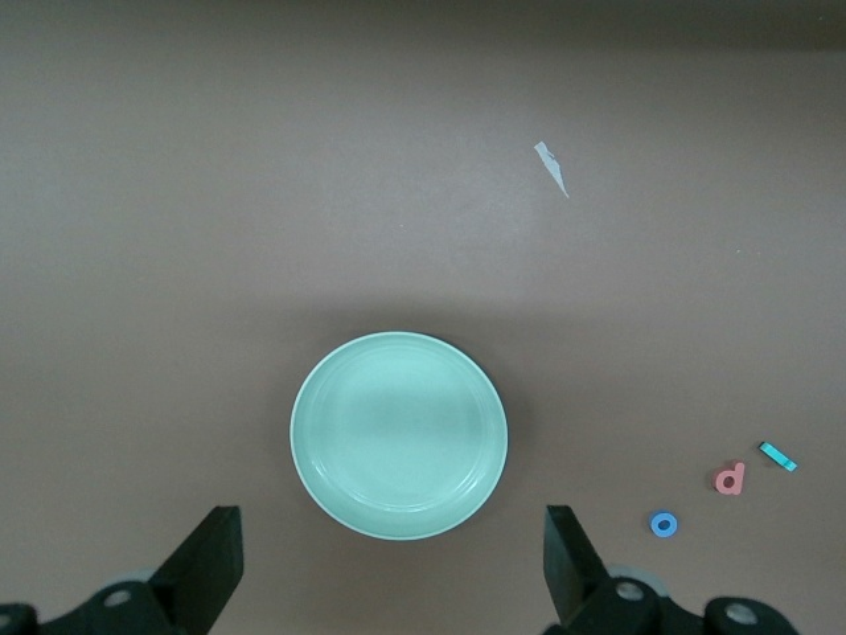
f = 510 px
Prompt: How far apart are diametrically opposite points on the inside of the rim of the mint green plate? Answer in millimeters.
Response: roughly 187 mm

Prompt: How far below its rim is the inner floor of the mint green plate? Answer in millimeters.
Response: roughly 22 mm

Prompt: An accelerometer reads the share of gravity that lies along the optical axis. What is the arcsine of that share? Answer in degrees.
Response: roughly 82°

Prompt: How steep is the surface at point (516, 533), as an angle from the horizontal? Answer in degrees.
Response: roughly 0°

